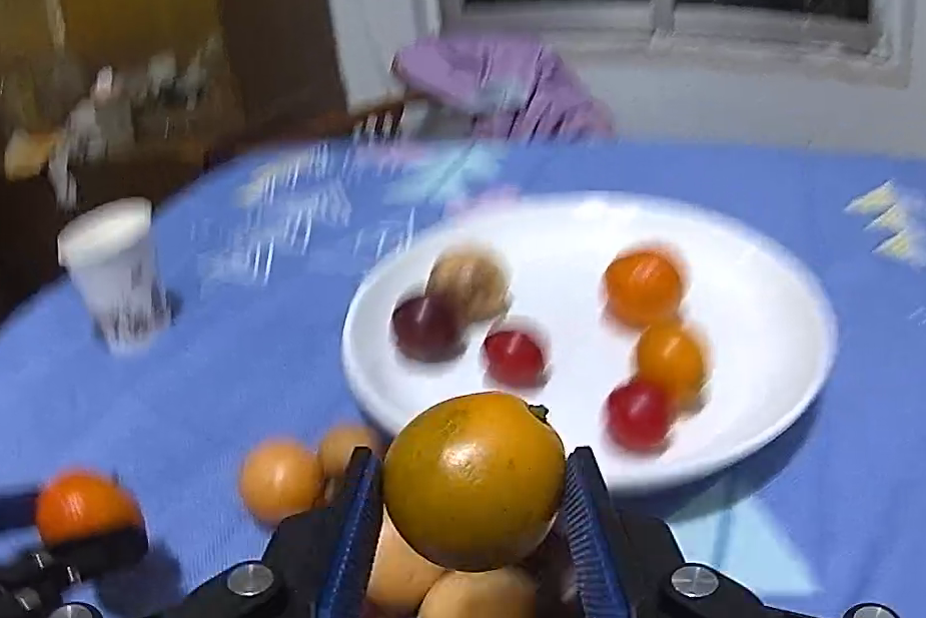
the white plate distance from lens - 32.6 centimeters
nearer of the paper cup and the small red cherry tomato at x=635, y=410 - The small red cherry tomato
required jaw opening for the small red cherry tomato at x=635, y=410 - 2.9 centimeters
